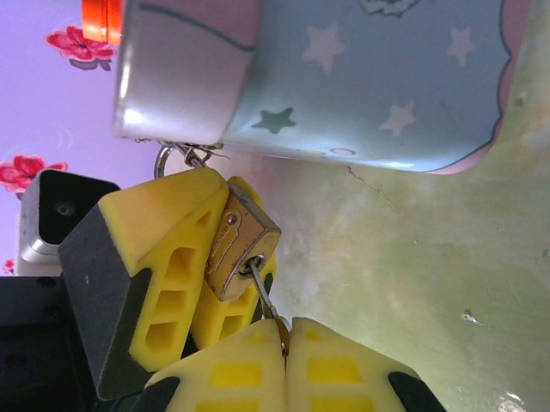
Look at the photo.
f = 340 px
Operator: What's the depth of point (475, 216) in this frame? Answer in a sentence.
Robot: Seen from the camera, point (475, 216) lies at a depth of 0.087 m.
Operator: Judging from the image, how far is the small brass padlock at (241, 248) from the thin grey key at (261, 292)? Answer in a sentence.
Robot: Between the small brass padlock at (241, 248) and the thin grey key at (261, 292), the distance is 0.018 m.
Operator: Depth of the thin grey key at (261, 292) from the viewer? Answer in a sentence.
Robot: From the viewpoint of this photo, the thin grey key at (261, 292) is 0.109 m away.
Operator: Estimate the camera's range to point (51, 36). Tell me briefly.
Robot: The camera is separated from point (51, 36) by 0.638 m.
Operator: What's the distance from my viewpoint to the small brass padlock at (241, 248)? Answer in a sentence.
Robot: Judging by eye, the small brass padlock at (241, 248) is 0.102 m from the camera.
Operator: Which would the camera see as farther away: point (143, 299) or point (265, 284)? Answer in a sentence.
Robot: Depth comparison of point (143, 299) and point (265, 284): the farther is point (265, 284).
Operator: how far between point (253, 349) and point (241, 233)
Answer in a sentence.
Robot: In the real scene, point (253, 349) and point (241, 233) are separated by 0.038 m, point to point.
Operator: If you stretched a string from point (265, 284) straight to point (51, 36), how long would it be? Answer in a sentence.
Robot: The segment joining point (265, 284) and point (51, 36) has a length of 0.756 m.
